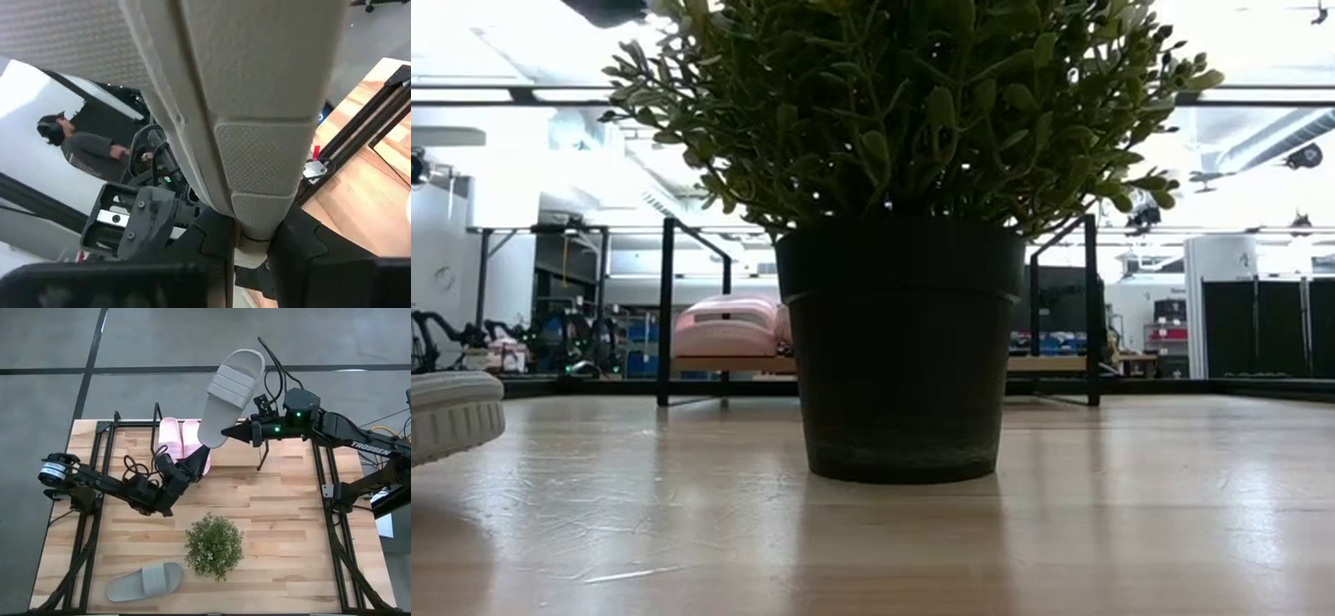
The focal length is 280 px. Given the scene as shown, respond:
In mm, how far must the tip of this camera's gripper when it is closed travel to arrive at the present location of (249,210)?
35

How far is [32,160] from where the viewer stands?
3949mm

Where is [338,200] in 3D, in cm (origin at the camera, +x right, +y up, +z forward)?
(29.0, -10.2, 58.6)

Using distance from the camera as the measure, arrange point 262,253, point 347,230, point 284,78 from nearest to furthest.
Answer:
point 284,78
point 262,253
point 347,230

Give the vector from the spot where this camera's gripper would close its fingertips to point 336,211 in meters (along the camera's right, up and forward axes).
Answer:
(0.260, -0.106, 0.468)

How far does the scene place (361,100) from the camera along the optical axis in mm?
692

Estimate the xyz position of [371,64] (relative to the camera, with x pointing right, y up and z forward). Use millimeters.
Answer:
(1278, 691, 2043)

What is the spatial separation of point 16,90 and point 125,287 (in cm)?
467.6

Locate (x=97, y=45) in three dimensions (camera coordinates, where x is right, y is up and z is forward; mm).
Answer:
(-18, 18, 47)

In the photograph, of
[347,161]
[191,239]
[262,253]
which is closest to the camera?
[191,239]

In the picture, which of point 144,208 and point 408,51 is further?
point 408,51

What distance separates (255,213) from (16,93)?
465.0 cm

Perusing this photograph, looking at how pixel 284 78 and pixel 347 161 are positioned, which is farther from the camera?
pixel 347 161

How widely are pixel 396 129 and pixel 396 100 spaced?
0.075 metres

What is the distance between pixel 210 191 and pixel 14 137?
460.8 cm

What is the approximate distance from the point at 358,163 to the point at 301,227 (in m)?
0.610

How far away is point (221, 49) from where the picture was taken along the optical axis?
43 millimetres

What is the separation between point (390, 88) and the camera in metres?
0.615

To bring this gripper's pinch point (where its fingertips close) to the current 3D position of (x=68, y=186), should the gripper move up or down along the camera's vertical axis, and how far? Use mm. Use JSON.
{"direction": "down", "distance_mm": 429}

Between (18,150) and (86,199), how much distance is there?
1.088 m

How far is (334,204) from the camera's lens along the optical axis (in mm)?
591

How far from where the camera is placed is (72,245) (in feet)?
13.266

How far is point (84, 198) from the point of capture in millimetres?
4120

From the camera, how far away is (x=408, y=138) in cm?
52.2

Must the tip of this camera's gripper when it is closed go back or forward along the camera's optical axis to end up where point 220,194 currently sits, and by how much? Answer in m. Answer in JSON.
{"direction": "back", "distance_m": 0.038}

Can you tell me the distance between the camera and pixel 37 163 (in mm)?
3959

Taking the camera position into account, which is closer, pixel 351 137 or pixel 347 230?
pixel 347 230
